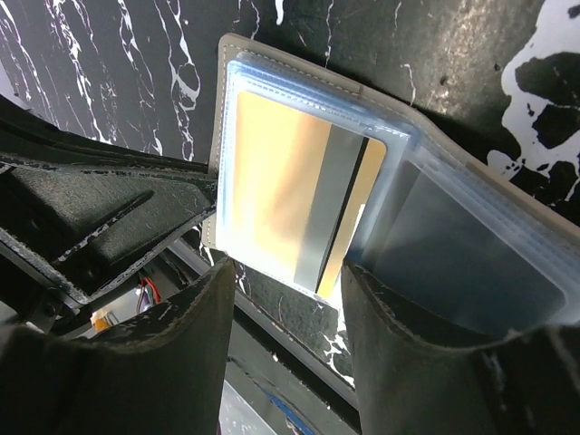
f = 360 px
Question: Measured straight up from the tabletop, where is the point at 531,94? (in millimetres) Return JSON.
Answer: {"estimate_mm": 0}

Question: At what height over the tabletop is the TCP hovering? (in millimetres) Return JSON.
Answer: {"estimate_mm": 24}

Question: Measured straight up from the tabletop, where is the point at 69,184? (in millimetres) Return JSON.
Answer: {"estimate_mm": 72}

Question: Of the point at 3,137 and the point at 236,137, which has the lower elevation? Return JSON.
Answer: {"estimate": "point at 236,137"}

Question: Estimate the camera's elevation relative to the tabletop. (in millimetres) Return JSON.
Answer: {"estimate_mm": 104}

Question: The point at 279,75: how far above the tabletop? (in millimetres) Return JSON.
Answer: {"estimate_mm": 16}

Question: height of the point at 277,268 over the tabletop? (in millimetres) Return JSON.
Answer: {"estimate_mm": 18}

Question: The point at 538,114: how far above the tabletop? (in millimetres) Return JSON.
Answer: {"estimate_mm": 0}

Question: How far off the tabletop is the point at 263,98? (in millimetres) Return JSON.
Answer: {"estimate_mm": 21}

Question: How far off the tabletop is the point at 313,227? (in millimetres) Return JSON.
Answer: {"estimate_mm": 16}

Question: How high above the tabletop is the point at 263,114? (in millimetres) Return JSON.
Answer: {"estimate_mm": 22}

